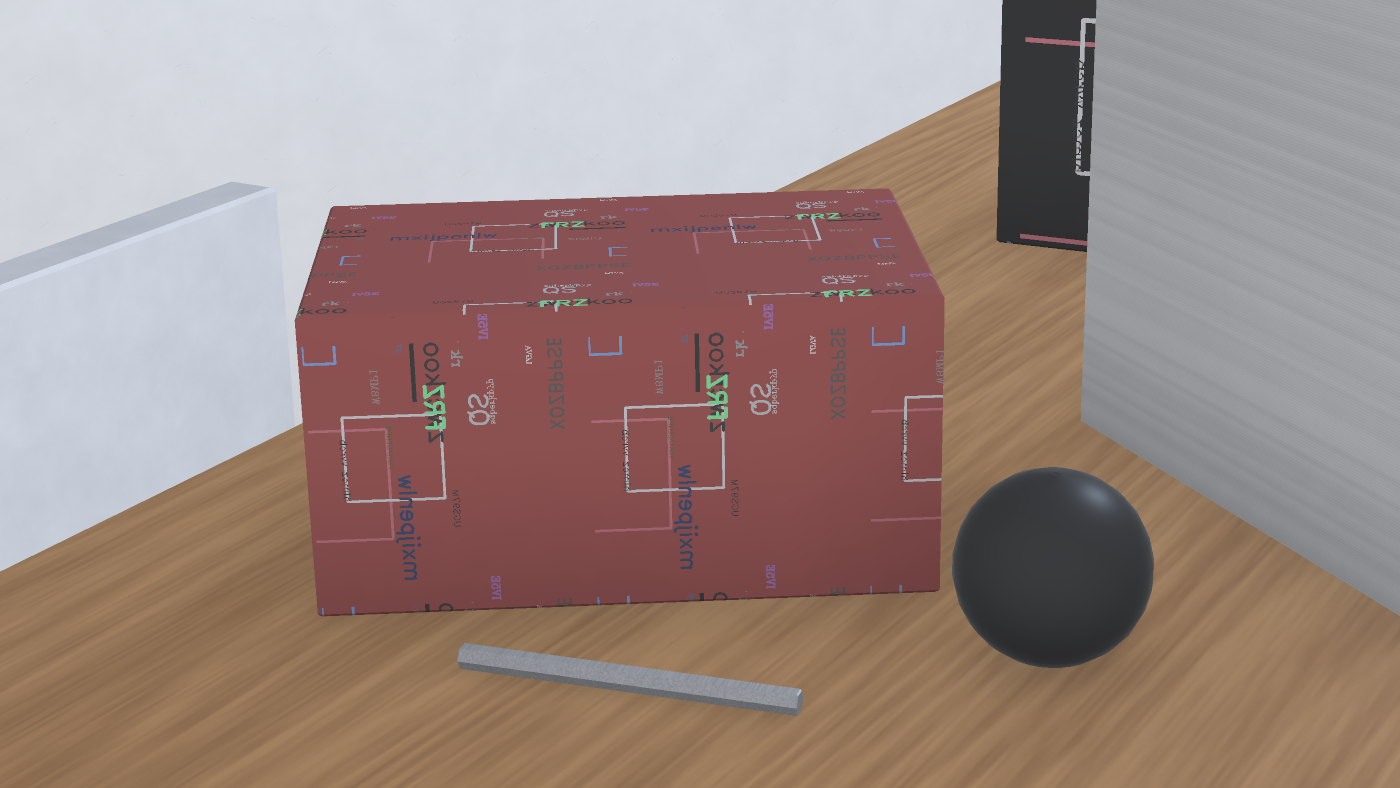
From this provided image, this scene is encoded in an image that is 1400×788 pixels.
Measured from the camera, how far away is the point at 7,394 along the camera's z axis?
197.6cm

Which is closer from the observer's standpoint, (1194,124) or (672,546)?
(672,546)

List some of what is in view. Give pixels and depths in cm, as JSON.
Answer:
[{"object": "box", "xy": [621, 402], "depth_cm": 50.2}]

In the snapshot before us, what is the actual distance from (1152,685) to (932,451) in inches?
2.68

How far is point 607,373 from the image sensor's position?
500 mm

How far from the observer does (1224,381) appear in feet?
1.82

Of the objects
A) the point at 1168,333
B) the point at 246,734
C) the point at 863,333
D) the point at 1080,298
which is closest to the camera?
the point at 246,734

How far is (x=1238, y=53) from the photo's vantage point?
53.0cm

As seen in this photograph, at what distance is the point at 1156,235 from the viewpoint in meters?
0.57

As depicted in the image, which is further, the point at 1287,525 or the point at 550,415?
the point at 1287,525

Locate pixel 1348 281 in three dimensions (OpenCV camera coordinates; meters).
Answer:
(0.135, -0.023, 0.506)

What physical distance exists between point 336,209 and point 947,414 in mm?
166

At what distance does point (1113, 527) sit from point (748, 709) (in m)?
0.08

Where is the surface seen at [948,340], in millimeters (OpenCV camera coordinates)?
(69, -15, 679)

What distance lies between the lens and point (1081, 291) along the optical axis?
2.358ft

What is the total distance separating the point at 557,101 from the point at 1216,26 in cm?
251.6

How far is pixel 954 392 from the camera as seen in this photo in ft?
2.10

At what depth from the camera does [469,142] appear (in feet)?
9.82
